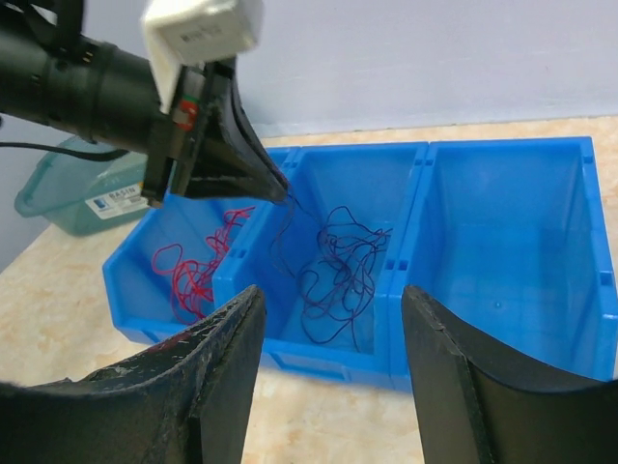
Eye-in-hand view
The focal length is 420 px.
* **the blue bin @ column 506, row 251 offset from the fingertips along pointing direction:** 0.198 metres.
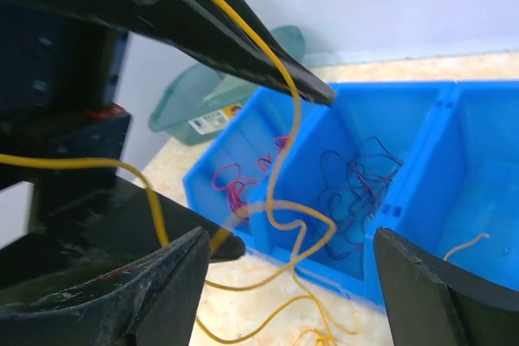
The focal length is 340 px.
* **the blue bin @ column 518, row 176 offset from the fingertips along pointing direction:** 0.169 metres.
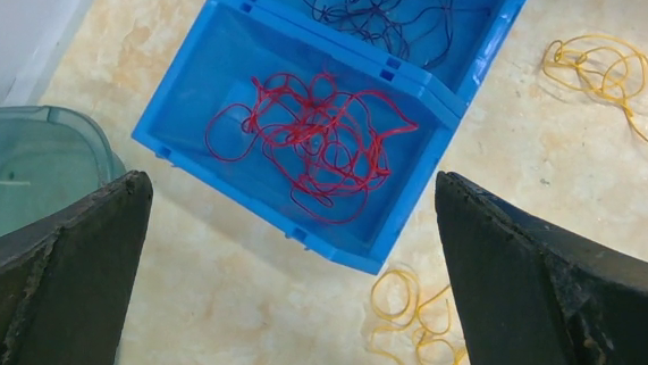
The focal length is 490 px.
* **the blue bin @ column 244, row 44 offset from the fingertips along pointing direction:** 0.301 metres.
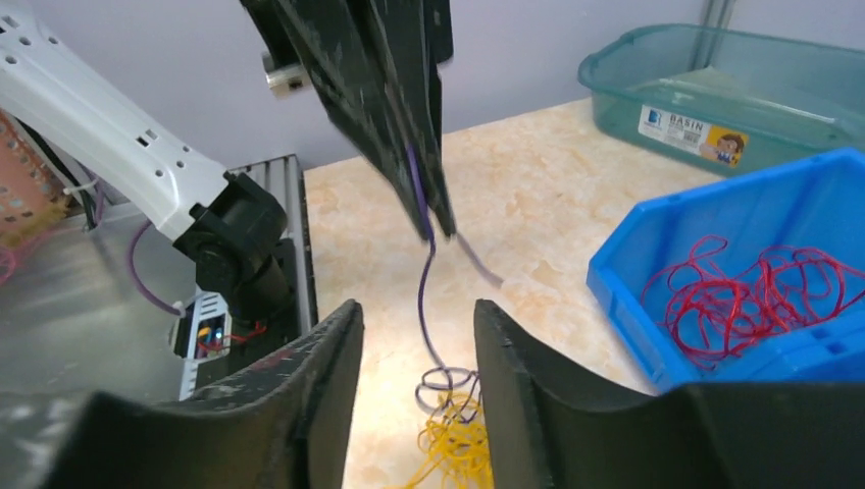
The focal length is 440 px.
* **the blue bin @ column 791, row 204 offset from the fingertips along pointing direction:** 0.207 metres.
